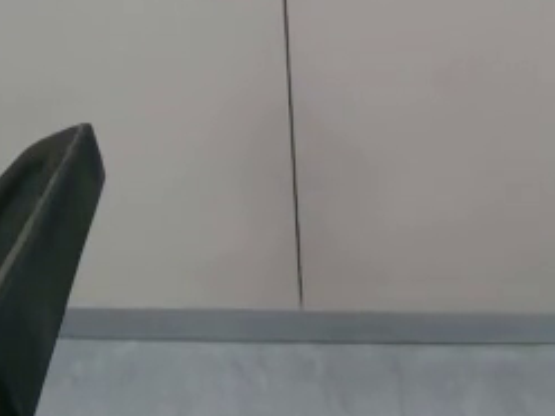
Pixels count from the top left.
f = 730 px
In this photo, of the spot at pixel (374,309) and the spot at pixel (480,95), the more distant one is the spot at pixel (374,309).
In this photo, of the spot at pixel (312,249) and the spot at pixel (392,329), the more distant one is the spot at pixel (392,329).
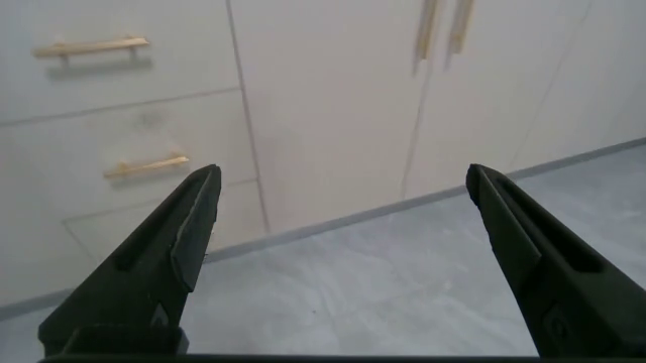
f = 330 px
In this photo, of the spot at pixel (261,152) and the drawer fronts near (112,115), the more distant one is the spot at pixel (261,152).
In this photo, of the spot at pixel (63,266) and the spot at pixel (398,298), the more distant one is the spot at pixel (398,298).
